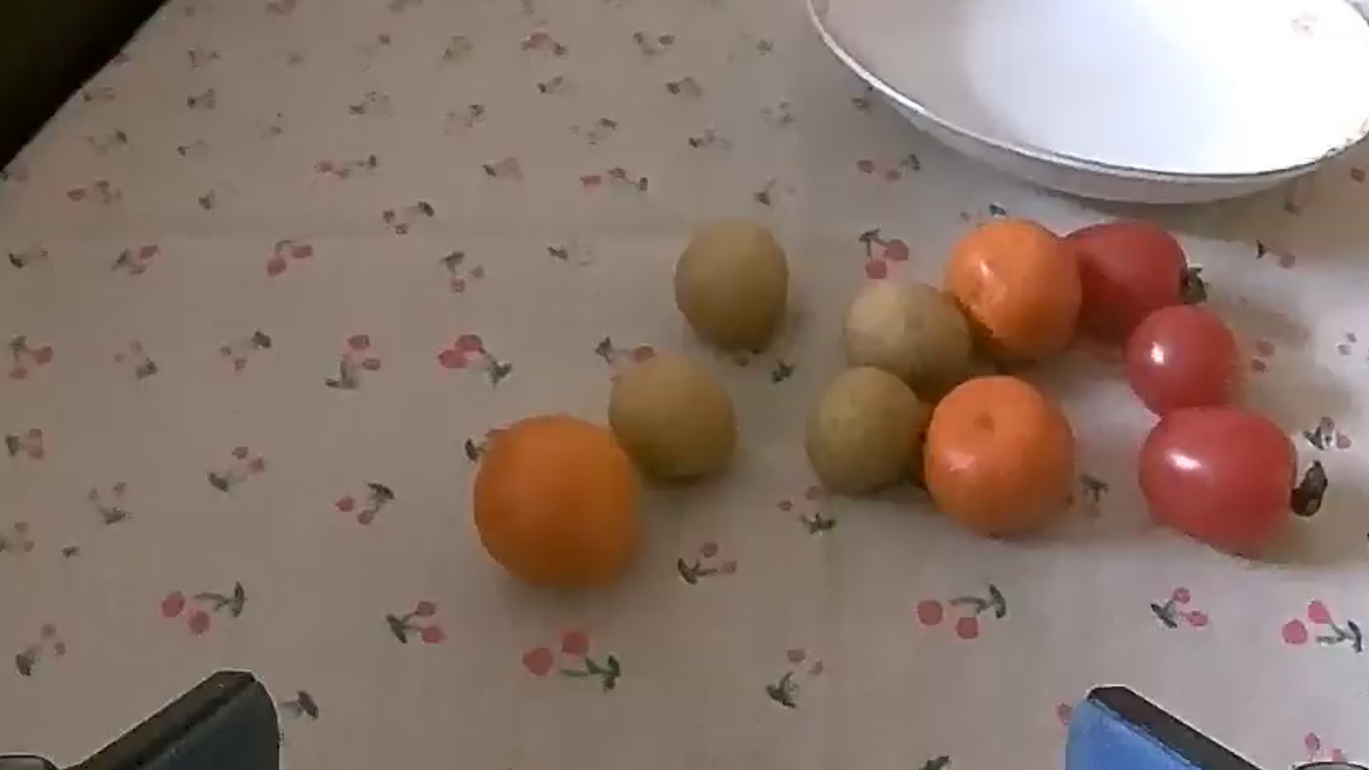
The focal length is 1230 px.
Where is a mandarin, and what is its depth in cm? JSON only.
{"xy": [552, 478], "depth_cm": 24.1}
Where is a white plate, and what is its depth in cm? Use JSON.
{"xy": [1090, 41], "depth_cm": 39.0}
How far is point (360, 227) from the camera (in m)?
0.34
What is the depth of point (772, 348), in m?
0.30
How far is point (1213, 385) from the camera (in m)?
0.27
